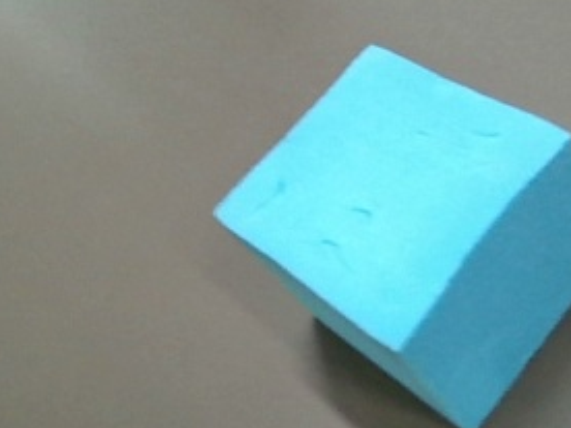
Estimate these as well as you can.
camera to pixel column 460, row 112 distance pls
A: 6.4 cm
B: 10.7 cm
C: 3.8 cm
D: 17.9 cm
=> D
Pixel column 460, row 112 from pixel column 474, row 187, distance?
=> 2.1 cm.
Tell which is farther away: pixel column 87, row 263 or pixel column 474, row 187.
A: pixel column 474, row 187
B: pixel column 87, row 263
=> B
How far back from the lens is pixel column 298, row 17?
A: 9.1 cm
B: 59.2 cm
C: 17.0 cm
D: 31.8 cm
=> D
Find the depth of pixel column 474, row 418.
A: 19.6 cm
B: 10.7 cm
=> A
